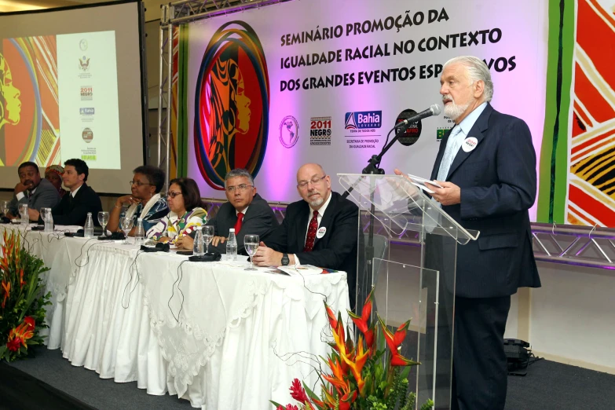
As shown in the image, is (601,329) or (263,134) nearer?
(601,329)

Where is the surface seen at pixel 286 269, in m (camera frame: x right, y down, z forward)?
(-0.10, 0.30, 3.03)

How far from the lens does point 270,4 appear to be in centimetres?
603

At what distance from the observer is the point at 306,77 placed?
18.7 feet

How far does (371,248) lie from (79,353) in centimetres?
245

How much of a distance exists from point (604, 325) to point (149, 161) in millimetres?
5632

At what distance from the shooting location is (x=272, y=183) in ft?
19.7

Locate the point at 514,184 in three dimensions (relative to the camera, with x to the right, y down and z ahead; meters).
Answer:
(0.74, -0.07, 2.33)

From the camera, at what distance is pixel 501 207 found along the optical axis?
2.31 meters

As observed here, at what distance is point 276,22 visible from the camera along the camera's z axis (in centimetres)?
599

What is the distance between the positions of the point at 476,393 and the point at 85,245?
8.94 ft

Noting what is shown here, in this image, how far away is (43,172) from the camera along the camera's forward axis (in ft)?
26.2

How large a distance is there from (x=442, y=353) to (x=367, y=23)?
3676mm

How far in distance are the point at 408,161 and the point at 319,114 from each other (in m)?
1.07

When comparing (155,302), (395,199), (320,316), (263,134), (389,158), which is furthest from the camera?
(263,134)

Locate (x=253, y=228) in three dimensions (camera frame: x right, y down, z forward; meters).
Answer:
(-0.33, 0.15, 3.96)

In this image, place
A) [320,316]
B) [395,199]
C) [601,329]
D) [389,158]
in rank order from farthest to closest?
[389,158]
[601,329]
[320,316]
[395,199]

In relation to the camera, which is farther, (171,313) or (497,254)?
(171,313)

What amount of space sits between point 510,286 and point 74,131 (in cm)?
638

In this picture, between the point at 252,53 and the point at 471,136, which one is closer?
the point at 471,136

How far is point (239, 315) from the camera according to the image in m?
2.94

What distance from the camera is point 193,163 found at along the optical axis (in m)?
6.89

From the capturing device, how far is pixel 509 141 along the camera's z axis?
237cm
